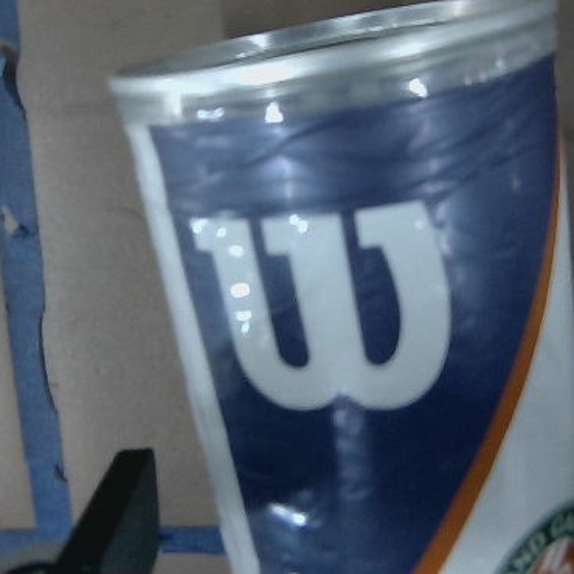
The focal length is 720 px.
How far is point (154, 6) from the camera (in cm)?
15.8
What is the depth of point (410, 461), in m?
0.128
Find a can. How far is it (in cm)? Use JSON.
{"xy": [352, 174], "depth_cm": 11.8}
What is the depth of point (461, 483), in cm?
13.1
